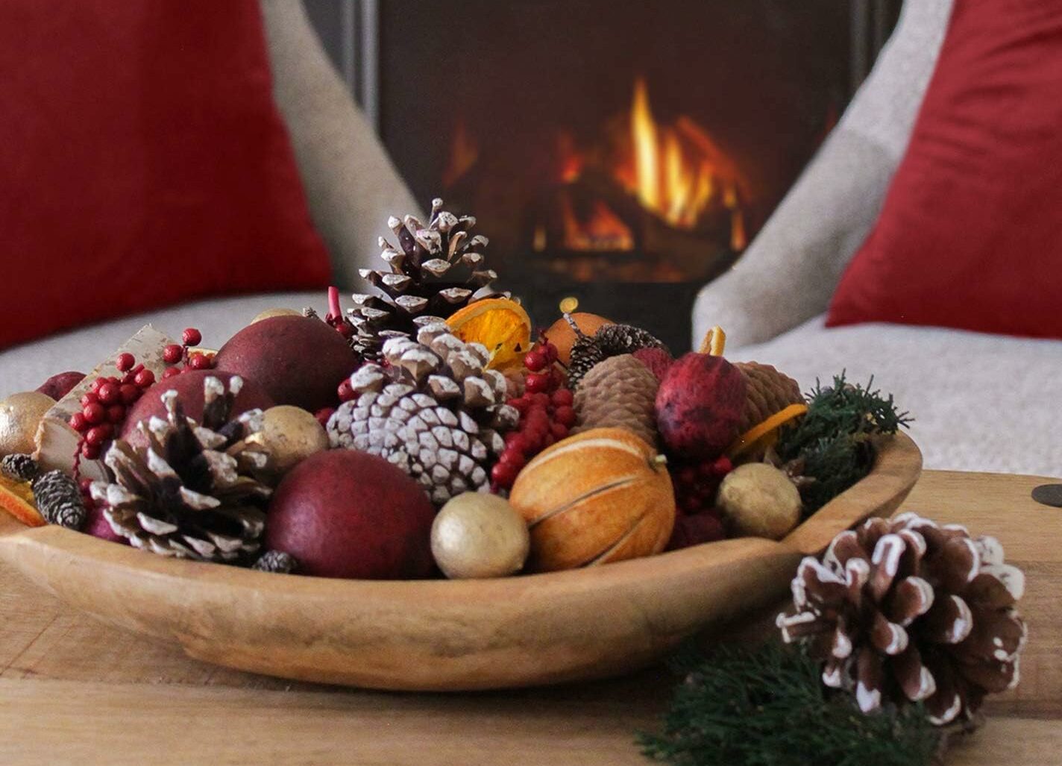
Input: What's the range from the camera to the red apple-like dried fruit at (353, 518)? No need to be exact. Spell it out.
Output: Sixty-eight centimetres
Input: Find the depth of the gold ornament ball at (479, 538). No need to be exact. Spell it out.
Output: Sixty-six centimetres
Input: the depth at the pine sprig at (839, 437)? No need to be exact. Spell it out.
Output: Eighty-two centimetres
